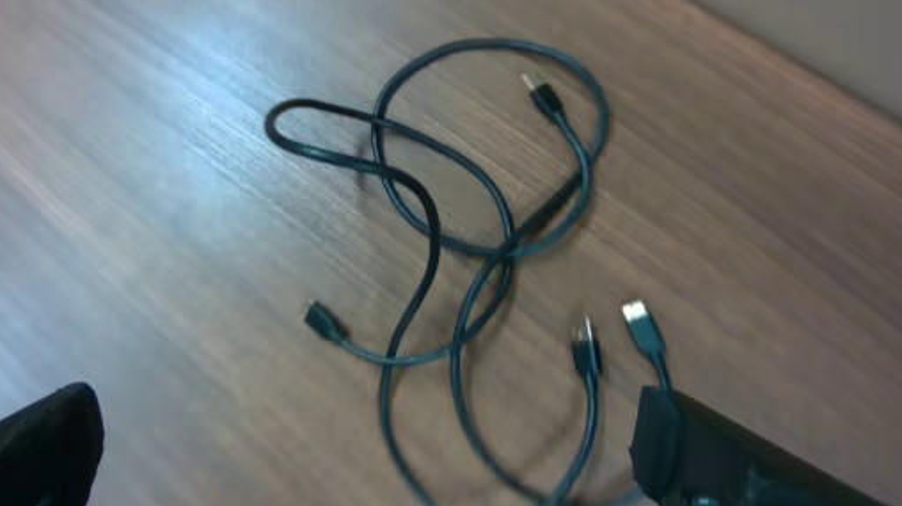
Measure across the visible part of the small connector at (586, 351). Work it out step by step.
Real span: about 3.4 cm
Opposite edges: (586, 318), (586, 377)
Span in the image = 377 - 318 = 59 px
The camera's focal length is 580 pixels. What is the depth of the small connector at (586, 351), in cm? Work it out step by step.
Depth = focal length * real span / span in the image = 580 * 3.4 / 59 = 33.4 cm
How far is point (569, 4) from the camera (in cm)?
38.8
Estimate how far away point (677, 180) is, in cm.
35.4
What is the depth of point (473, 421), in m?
0.339
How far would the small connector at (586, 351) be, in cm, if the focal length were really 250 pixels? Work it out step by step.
Depth = focal length * real span / span in the image = 250 * 3.4 / 59 = 14.4 cm
